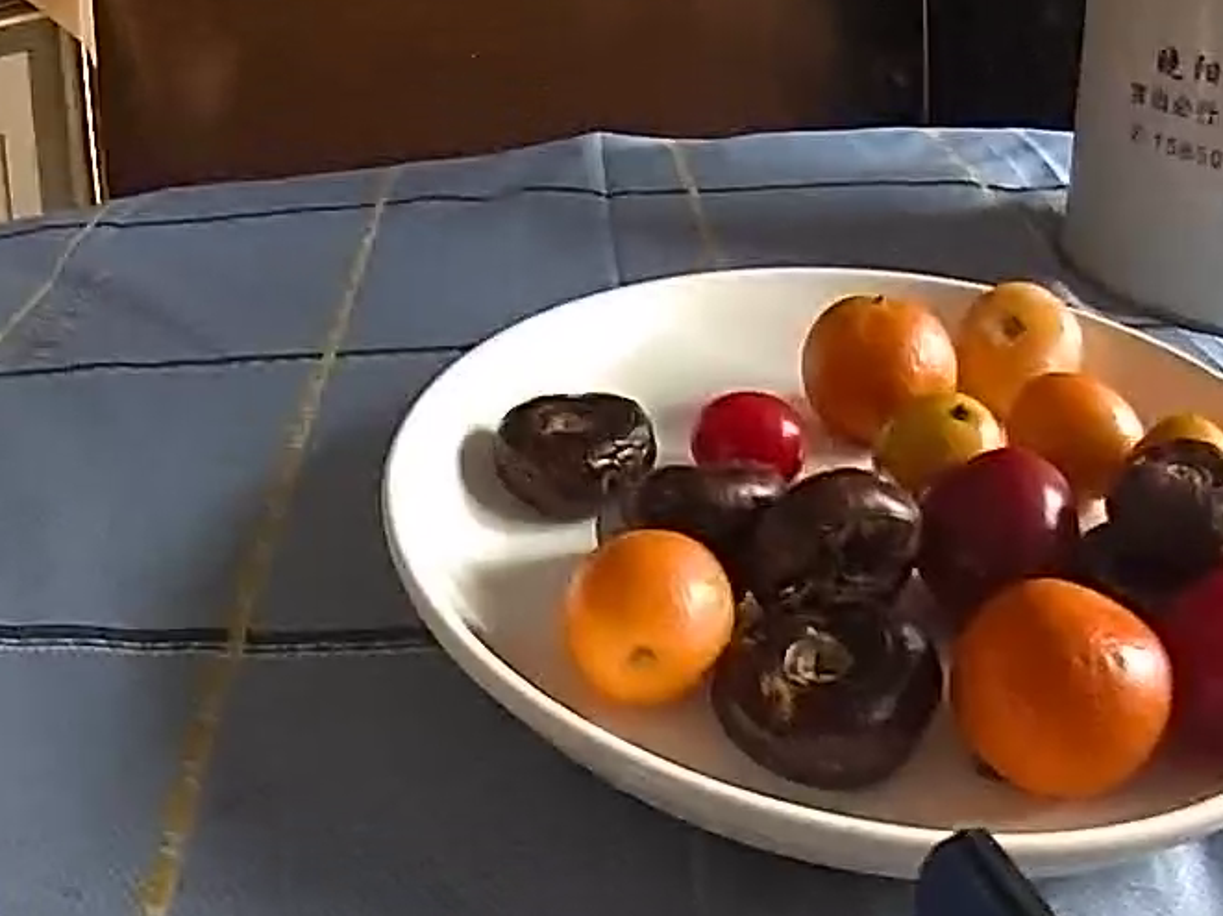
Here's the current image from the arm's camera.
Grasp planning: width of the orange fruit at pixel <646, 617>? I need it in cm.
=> approximately 3.4 centimeters
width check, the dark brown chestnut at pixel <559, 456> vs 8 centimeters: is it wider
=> nope
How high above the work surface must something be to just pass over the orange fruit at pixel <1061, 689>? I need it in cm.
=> approximately 4.9 centimeters
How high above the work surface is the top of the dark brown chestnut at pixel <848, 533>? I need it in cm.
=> approximately 5.0 centimeters
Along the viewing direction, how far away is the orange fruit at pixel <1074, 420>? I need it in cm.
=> approximately 27.1 centimeters
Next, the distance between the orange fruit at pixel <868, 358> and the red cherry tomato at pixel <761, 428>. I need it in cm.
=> approximately 4.5 centimeters
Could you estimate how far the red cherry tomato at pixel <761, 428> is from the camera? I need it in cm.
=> approximately 28.9 centimeters
